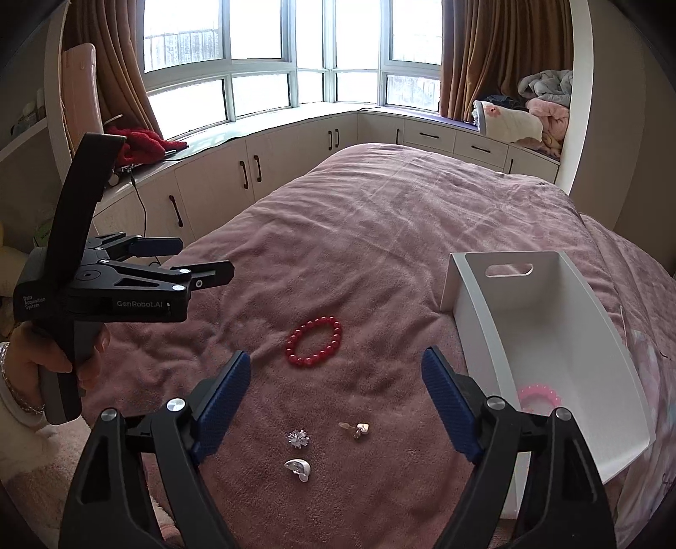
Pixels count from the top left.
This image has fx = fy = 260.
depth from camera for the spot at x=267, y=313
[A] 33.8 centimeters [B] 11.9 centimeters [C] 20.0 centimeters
A
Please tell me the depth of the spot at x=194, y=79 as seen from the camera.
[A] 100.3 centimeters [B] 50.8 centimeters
A
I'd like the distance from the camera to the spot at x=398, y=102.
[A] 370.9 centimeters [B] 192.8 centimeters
B
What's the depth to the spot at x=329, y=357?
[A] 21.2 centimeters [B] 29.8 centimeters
B
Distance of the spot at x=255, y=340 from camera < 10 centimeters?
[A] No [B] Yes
A
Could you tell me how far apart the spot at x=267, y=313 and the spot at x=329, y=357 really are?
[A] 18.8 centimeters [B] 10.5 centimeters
B
